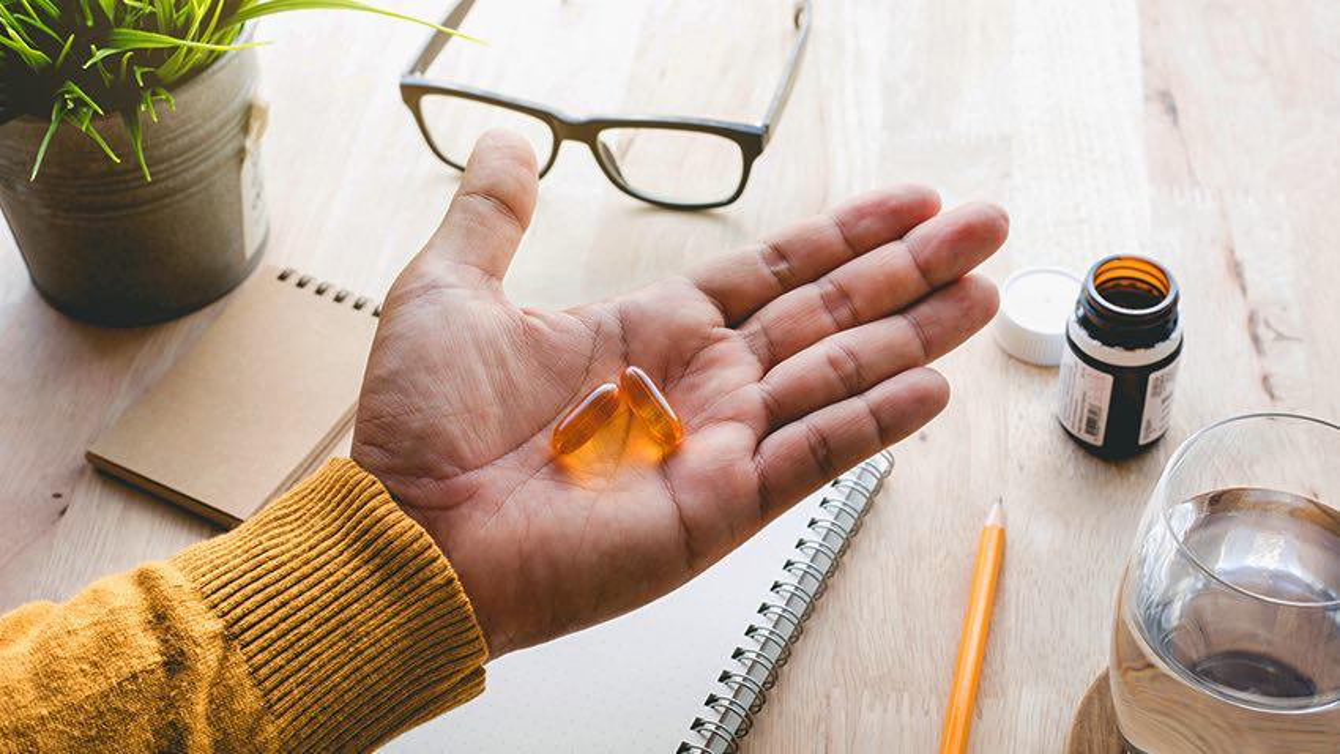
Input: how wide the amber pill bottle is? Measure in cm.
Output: 3.7 centimeters
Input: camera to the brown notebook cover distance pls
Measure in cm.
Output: 79.8 centimeters
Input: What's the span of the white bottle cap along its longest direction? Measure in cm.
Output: 3.4 centimeters
